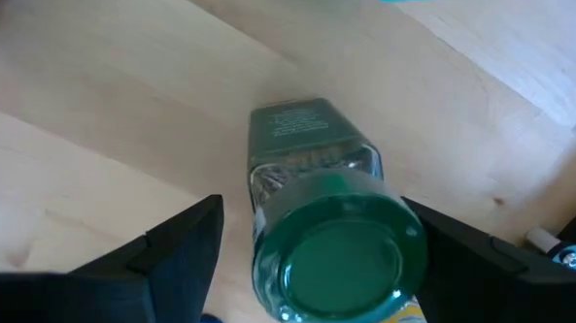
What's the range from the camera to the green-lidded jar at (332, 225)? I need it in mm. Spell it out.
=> seventy-three millimetres
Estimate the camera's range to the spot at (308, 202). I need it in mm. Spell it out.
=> seventy-one millimetres
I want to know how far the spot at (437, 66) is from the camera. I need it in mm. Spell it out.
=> one hundred seventy millimetres
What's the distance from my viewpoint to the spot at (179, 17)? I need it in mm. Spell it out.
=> one hundred forty-eight millimetres
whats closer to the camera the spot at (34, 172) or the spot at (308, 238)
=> the spot at (308, 238)
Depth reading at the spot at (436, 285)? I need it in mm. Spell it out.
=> eighty-two millimetres
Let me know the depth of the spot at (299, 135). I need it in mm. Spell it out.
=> one hundred fourteen millimetres
